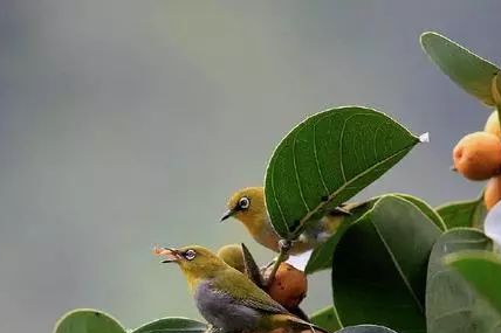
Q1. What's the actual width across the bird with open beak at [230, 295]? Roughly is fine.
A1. Approximately 3 cm.

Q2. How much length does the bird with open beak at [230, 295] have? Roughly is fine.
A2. Approximately 10 cm.

